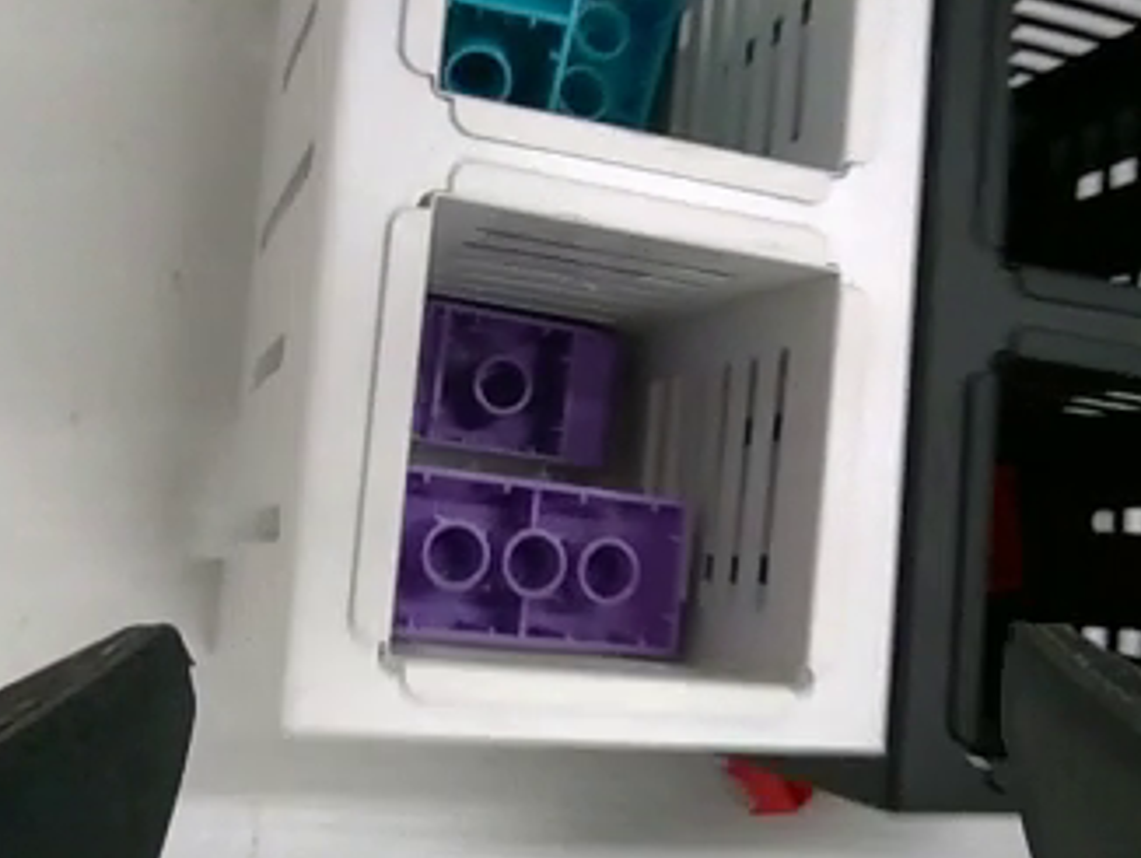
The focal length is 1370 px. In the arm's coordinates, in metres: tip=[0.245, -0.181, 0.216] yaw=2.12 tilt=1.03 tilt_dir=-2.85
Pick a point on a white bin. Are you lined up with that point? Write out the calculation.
White bin: at (775, 187)
Going straight down, the gripper lands at: (426, 646)
Error right in the image ~ 0.060 m
Error up in the image ~ 0.078 m
Image right, in the arm's axes = (cos(yaw), sin(yaw)) = (cos(2.12), sin(2.12)) = (-0.522, 0.853)
Image up, in the arm's axes = (-sin(yaw), cos(yaw)) = (-0.853, -0.522)
Move = error right * image right + error up * image up = 0.060 * (-0.522, 0.853) + 0.078 * (-0.853, -0.522) = (-0.098, 0.010) m
Goal = tip + move = (0.245, -0.181) + (-0.098, 0.010) = (0.147, -0.171) m
Distance to move = sqrt((-0.098)**2 + 0.010**2) = 0.099 m
Lined up (within 0.02 m)? 0.099 >= 0.02, so no
